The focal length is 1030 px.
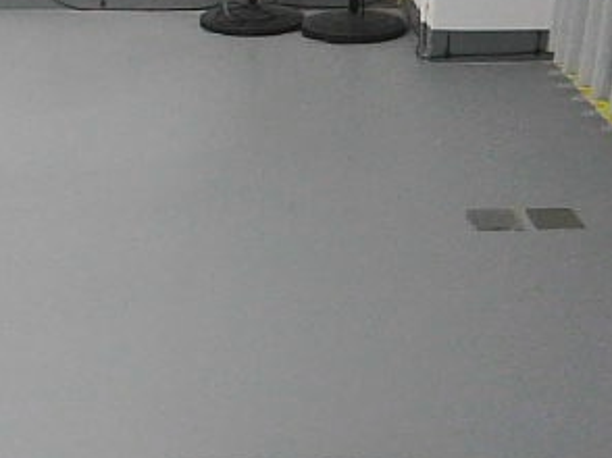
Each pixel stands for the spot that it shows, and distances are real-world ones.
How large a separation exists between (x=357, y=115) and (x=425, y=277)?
1.04 meters

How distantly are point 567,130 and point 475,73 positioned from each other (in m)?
0.58

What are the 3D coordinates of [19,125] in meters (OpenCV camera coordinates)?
(-0.828, -0.298, 2.999)

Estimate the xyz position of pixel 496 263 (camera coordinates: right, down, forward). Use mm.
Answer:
(406, 74, 2203)

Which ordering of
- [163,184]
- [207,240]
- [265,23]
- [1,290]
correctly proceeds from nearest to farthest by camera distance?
1. [1,290]
2. [207,240]
3. [163,184]
4. [265,23]

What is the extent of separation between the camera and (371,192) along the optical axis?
2.55 m

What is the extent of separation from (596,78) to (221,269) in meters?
1.45

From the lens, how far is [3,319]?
199.6cm

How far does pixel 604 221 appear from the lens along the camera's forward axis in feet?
7.87

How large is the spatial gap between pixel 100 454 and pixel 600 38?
2.03 meters

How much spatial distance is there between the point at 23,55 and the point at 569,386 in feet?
8.32

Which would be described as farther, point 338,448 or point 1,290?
point 1,290

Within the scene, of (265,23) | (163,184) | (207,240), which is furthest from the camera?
(265,23)

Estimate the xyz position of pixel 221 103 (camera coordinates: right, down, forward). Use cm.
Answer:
(-26.0, -38.7, 318.6)

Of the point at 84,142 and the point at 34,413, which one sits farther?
the point at 84,142

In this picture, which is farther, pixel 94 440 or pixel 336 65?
pixel 336 65

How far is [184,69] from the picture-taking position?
3504 mm

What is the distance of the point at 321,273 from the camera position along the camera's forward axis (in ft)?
7.10

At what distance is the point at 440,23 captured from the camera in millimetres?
3558

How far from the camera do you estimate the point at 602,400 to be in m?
1.74

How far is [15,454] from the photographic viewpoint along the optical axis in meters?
1.60

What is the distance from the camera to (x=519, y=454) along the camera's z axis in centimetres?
160.4

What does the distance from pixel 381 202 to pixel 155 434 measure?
1.03m
